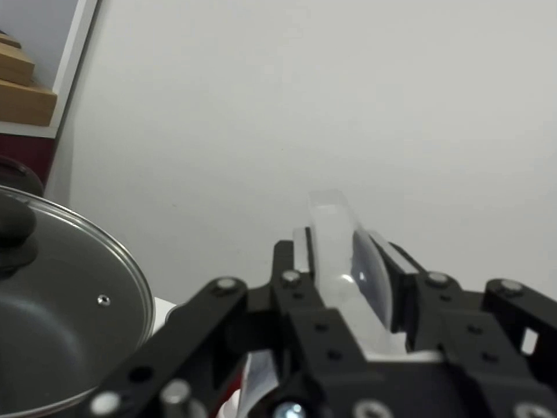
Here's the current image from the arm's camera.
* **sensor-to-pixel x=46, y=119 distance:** 43.0 in
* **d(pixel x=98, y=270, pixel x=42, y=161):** 38.4 in
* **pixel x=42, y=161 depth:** 44.9 in
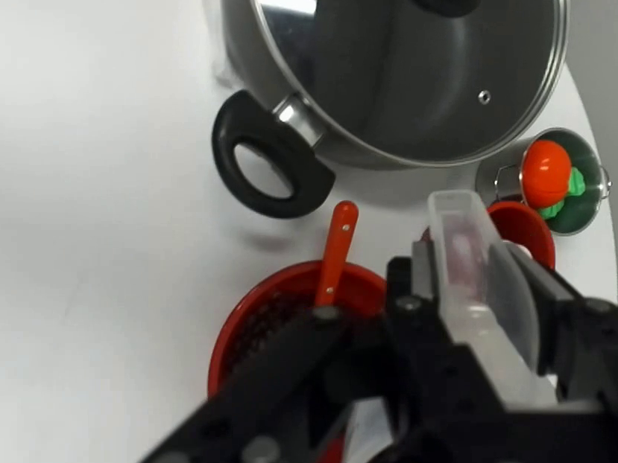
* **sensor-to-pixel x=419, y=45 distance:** 13.3 in
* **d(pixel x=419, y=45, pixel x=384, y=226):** 6.6 in
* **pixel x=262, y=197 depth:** 12.1 in
